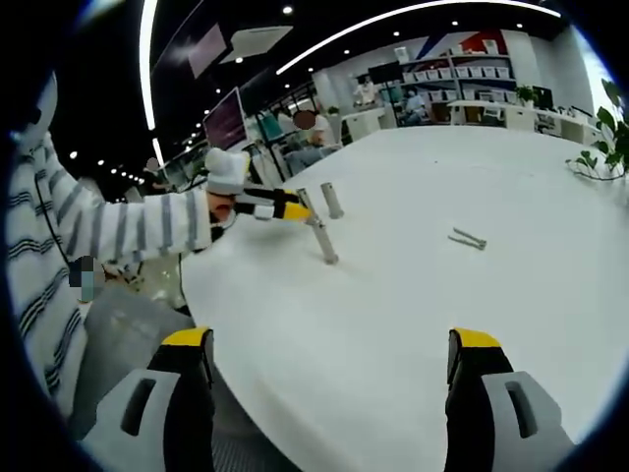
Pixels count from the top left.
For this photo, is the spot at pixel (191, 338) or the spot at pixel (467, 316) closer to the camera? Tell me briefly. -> Pretty sure it's the spot at pixel (191, 338).
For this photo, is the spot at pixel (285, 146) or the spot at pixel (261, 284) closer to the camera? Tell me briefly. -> Pretty sure it's the spot at pixel (261, 284).
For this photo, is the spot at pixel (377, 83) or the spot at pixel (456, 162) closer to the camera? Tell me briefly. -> Pretty sure it's the spot at pixel (456, 162).
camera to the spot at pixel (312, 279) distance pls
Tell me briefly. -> Estimated at 264 mm.
